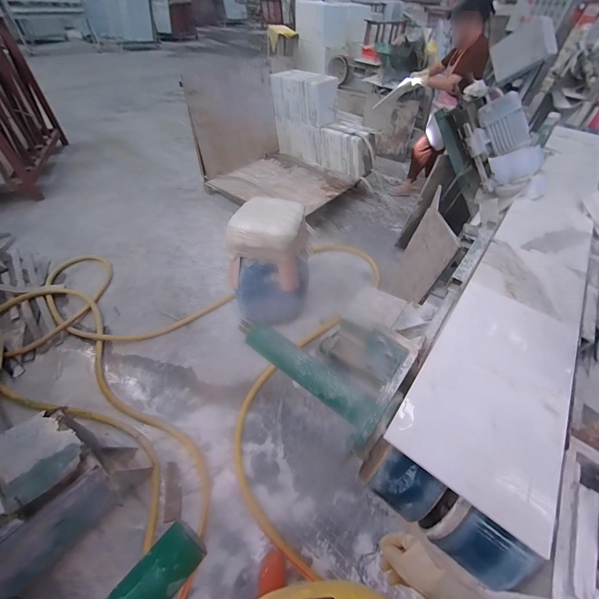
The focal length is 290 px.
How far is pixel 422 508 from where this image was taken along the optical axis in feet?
1.972

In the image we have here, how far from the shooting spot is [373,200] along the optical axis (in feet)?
8.470

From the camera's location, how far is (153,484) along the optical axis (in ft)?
3.631

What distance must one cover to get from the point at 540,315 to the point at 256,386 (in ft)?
3.752

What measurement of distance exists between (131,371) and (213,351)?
0.398 m

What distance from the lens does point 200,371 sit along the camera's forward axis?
1485 mm

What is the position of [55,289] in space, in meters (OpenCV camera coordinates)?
(-1.403, -0.057, 1.650)

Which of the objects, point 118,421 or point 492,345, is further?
point 118,421

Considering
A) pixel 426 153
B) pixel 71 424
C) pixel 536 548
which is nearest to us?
pixel 536 548

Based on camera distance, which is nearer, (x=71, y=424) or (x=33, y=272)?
(x=71, y=424)

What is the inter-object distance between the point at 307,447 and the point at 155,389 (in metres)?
0.770

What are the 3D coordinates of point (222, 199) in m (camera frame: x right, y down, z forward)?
(-0.644, -0.834, 2.404)

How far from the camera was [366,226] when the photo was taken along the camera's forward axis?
2339mm

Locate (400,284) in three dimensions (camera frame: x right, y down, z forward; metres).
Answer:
(0.527, -0.078, 1.494)

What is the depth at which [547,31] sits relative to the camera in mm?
1040

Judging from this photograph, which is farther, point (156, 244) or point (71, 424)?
point (156, 244)

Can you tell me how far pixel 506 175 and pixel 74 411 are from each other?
6.975ft

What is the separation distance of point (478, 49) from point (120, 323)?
2.693m

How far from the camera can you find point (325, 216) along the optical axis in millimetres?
2411

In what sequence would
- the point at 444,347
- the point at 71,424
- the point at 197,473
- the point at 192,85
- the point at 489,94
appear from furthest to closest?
the point at 192,85 > the point at 489,94 > the point at 197,473 > the point at 71,424 > the point at 444,347

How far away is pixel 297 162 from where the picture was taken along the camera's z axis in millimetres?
2552

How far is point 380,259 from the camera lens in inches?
81.62

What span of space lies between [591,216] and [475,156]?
51.7 centimetres
